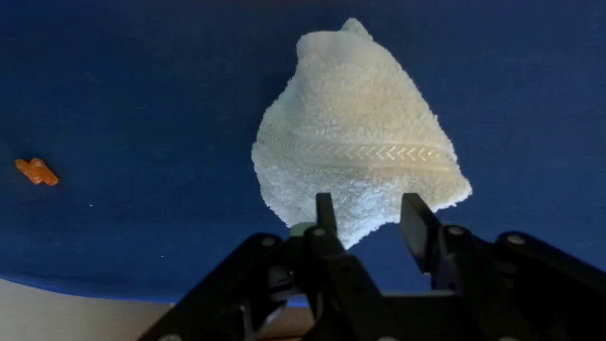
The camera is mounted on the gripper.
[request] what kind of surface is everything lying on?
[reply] it's a dark blue surface that looks like fabric, with a paler area beyond its edge.
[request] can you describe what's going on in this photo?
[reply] a black robot gripper reaches in from the bottom of the frame toward a rumpled white terry cloth with a woven band across it. a small orange-brown object sits off to the left, and a bit of something pale green peeks out by the cloth's lower edge.
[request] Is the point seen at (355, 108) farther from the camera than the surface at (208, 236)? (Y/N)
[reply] N
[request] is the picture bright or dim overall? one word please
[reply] dim
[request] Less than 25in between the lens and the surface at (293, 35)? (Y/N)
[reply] Y
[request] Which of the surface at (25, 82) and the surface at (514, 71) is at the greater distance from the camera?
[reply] The surface at (25, 82)
